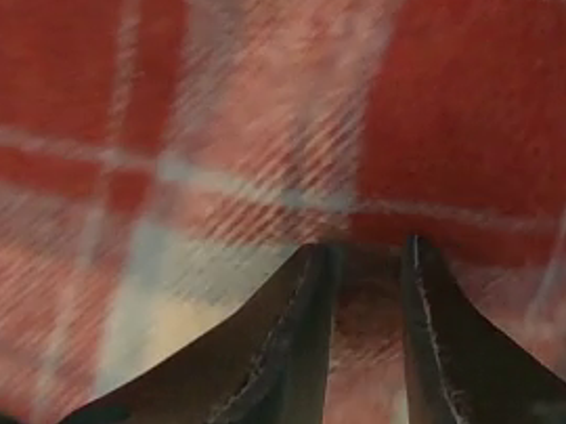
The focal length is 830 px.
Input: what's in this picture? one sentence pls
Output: A close, slightly blurry view of red plaid fabric with pale stripes, with two dark gripper fingers coming in from the bottom.
Input: For this image, is the camera closer to the spot at x=258, y=395 or not, when compared with the spot at x=464, y=267?
Output: yes
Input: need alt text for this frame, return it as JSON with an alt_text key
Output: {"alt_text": "Two dark gripper fingers in front of blurry red and cream plaid fabric"}
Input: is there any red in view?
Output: Yes, there is red in view.
Input: How much larger is the depth of the spot at x=411, y=183 than that of the spot at x=302, y=418? Measure in centimetres. Use a full sentence.
Output: The spot at x=411, y=183 is farther from the camera than the spot at x=302, y=418 by 3.9 centimeters.
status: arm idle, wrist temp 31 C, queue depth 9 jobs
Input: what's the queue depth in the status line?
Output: 9 jobs
